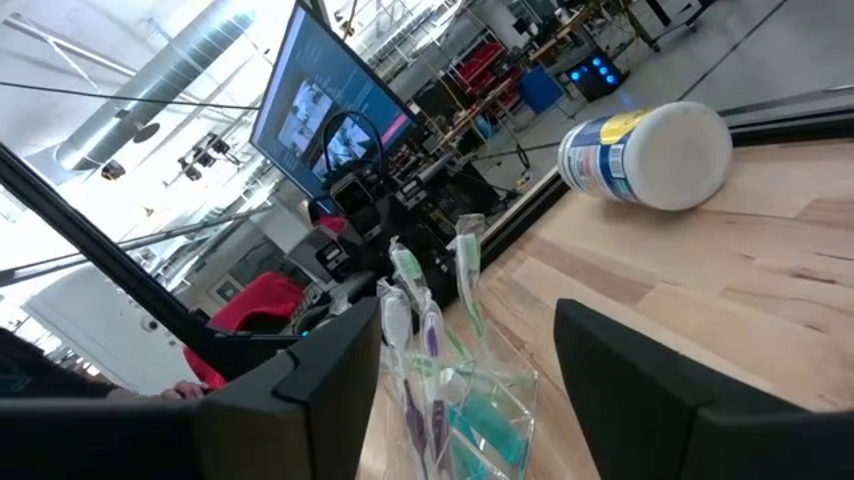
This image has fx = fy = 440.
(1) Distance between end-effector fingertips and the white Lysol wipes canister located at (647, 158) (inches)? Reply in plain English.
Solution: 15.5 inches in a straight line.
